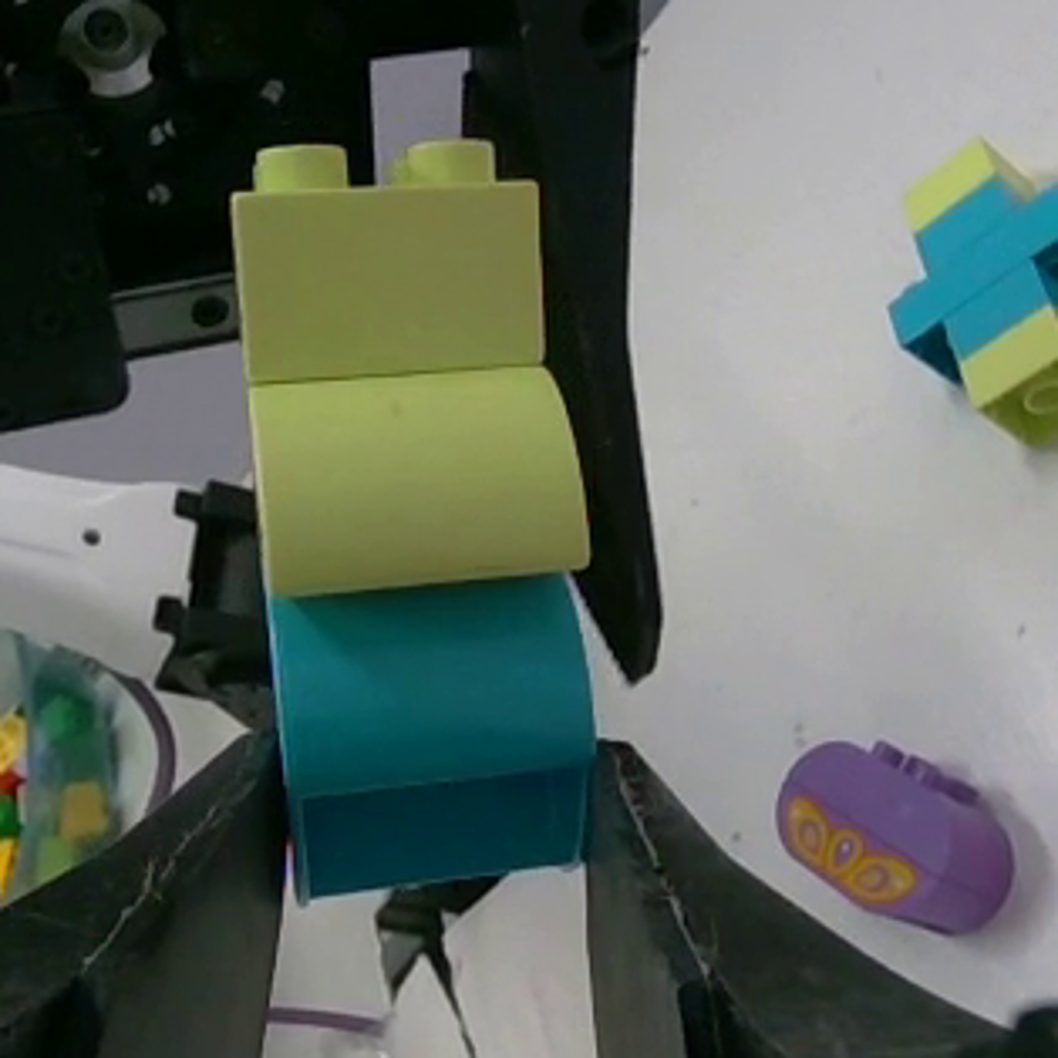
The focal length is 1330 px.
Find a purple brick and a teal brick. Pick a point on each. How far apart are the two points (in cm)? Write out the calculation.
Purple brick: at (897, 840), depth ≈ 36.4 cm
Teal brick: at (426, 709), depth ≈ 13.2 cm
Difference in the image plane ≈ 13.2 cm
Depth difference = 36.4 − 13.2 = 23.2 cm
Total distance = √(difference in the image plane² + depth difference²) = √(13.2² + 23.2²) = 26.7 cm
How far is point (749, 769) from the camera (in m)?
0.457
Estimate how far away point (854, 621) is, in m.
0.442
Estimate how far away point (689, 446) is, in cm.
54.0
